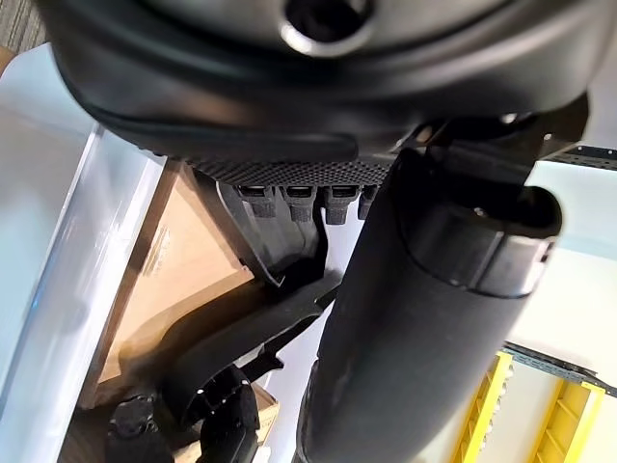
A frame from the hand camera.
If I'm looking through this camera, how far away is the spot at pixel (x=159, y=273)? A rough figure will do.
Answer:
0.26 metres
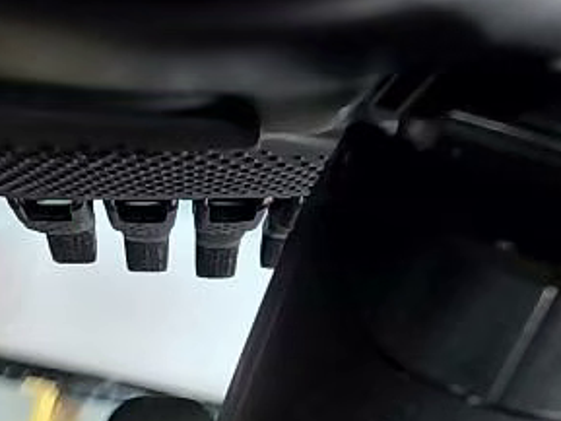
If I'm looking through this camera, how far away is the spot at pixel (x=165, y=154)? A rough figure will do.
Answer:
0.08 metres
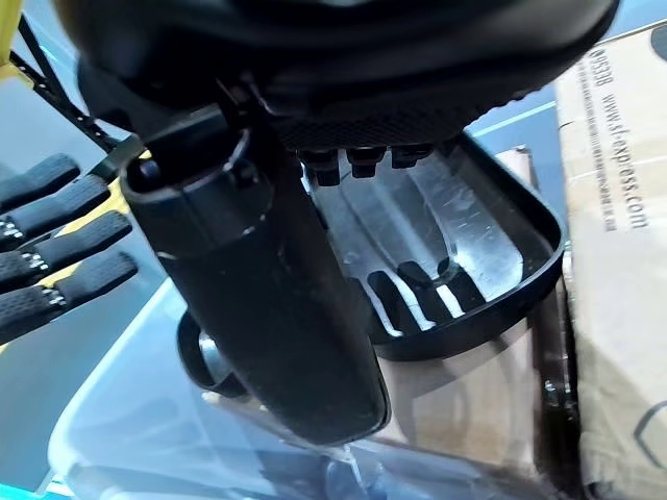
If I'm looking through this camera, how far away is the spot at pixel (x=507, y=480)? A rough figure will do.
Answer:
0.14 metres
